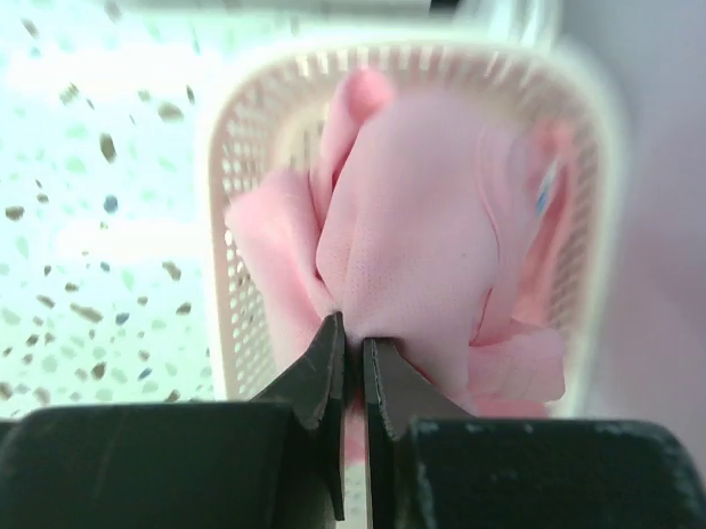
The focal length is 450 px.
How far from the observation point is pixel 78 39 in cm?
33.1

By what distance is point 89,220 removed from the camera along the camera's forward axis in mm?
376

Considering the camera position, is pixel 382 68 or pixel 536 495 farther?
pixel 382 68

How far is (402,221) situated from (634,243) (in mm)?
191

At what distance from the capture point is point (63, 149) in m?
0.359

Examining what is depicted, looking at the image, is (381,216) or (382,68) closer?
(381,216)

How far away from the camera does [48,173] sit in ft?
1.202

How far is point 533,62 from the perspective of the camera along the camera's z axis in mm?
225

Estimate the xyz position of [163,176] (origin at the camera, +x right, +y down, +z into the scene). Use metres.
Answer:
(-0.150, -0.070, 0.357)

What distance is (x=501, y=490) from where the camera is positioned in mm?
30

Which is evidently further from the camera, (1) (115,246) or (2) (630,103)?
(1) (115,246)

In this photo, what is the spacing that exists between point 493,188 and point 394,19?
215 mm

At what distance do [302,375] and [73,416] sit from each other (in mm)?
61

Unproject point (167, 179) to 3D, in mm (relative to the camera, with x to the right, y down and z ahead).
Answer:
(-147, -67, 357)

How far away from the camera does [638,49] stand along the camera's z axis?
0.244m

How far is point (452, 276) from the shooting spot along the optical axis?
0.428 ft

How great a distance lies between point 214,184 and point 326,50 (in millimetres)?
100

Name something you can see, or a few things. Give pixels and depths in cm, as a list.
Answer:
- white basket (246,323): 31.7 cm
- pink t-shirt (419,208): 13.5 cm
